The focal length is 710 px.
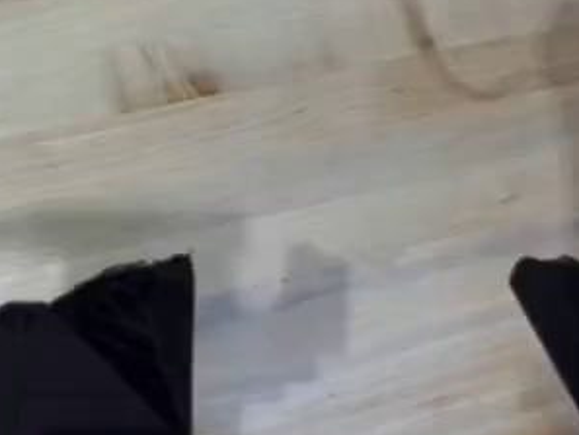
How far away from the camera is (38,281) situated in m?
0.463

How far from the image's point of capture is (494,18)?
56.0cm

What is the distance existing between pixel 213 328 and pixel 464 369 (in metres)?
0.188

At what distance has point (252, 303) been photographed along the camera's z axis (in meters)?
0.500

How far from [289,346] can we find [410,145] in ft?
0.562

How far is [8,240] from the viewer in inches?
18.05

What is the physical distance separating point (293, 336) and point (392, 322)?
74 millimetres

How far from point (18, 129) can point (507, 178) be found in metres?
0.357

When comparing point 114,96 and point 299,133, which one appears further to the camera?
point 299,133

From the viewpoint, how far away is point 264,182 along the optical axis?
507 millimetres

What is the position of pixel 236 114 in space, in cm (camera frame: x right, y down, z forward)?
(-3.8, -7.3, 50.5)

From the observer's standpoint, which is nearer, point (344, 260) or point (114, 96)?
point (114, 96)

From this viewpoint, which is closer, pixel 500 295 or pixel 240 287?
pixel 240 287

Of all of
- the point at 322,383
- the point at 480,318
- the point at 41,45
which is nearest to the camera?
the point at 41,45

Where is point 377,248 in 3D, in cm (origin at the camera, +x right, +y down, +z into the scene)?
(6.2, 2.3, 52.6)

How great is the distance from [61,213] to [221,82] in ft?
0.477

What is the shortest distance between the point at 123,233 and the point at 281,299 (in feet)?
0.396

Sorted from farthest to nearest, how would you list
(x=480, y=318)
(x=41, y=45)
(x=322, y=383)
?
(x=480, y=318), (x=322, y=383), (x=41, y=45)

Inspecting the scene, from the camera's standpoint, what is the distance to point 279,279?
506 millimetres

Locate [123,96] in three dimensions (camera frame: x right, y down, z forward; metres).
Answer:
(-0.115, -0.084, 0.485)

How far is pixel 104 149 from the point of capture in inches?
18.86

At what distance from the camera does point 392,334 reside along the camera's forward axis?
52.5cm

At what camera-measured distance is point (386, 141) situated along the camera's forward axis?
533 millimetres
